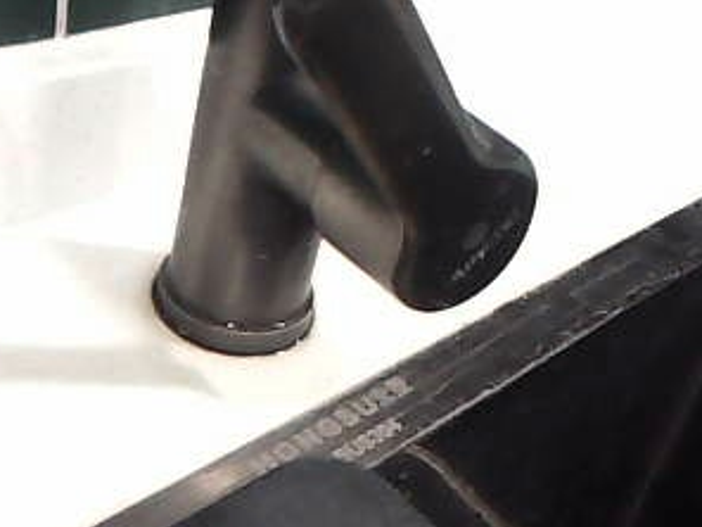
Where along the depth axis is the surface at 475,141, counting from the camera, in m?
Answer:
About 0.223 m from the camera.
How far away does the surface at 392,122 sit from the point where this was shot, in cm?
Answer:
19.8 cm, roughly.
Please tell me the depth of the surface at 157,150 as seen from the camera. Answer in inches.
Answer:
Somewhere near 13.7 in.
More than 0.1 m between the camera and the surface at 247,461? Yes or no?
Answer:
yes
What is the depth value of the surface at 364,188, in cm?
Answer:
It's 23.3 cm away.
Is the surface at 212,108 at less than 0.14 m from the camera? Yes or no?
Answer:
no
